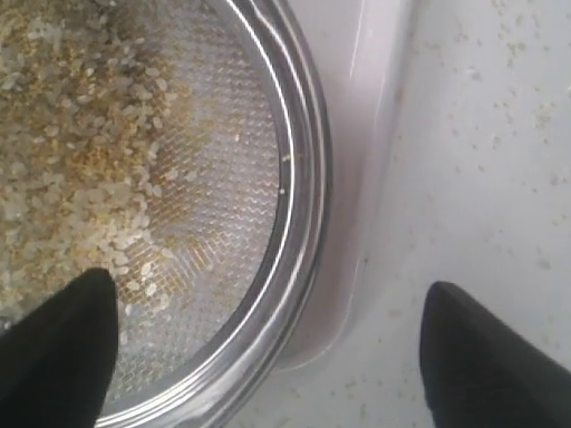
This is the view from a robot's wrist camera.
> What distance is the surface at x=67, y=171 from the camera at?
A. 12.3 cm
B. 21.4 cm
B
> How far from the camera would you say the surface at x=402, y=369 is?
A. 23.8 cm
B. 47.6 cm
A
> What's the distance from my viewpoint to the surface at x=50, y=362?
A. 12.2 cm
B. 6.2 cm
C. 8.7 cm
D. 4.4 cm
C
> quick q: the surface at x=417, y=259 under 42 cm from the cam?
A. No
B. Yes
B
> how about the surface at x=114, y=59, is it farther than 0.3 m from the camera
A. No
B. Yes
A
